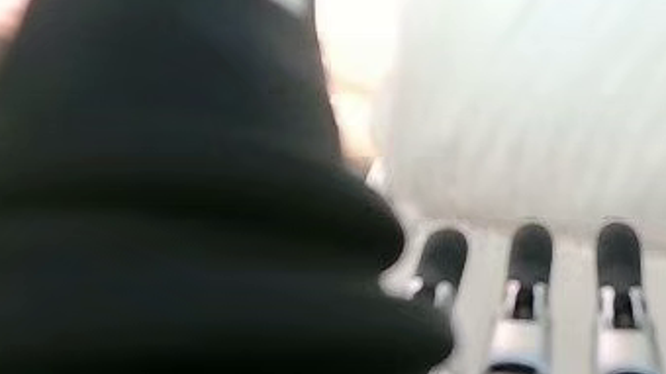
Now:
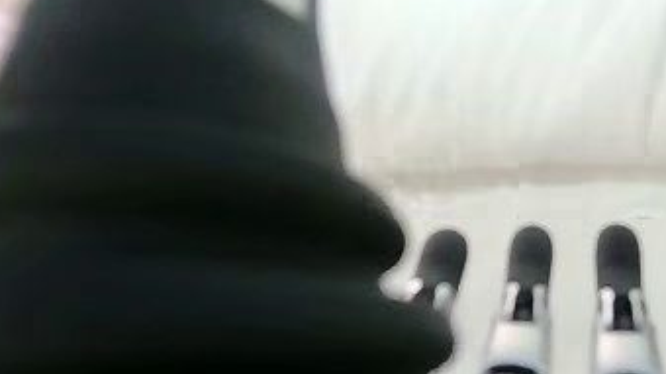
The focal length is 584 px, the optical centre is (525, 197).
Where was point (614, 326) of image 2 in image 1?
on the gripper
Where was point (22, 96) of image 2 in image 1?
on the gripper
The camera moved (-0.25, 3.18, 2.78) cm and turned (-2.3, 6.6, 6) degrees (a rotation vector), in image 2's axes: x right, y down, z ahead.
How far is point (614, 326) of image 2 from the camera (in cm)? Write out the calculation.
Match in image 1: it moves with the camera, so can't triangulate
Depth by eye ≈ 13.2 cm
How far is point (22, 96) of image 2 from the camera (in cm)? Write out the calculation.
Match in image 1: it moves with the camera, so can't triangulate
Depth by eye ≈ 5.2 cm
